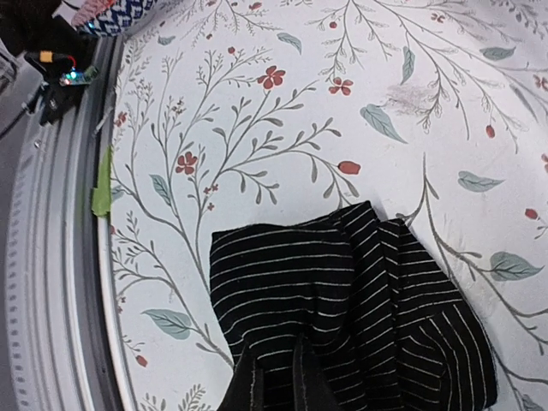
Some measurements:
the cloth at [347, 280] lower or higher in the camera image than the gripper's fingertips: higher
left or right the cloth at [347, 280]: right
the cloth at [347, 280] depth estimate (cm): 10
